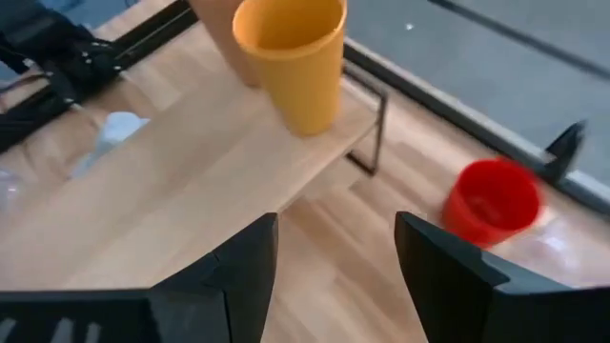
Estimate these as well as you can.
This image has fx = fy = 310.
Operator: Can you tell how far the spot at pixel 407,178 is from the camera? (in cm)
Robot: 44.7
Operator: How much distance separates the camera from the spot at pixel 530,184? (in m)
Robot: 0.343
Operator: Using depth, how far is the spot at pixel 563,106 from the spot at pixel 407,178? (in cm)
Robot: 149.9
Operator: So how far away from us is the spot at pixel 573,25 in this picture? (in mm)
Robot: 1671
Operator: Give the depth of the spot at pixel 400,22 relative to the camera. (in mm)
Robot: 1856
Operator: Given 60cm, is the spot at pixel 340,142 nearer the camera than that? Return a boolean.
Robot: True
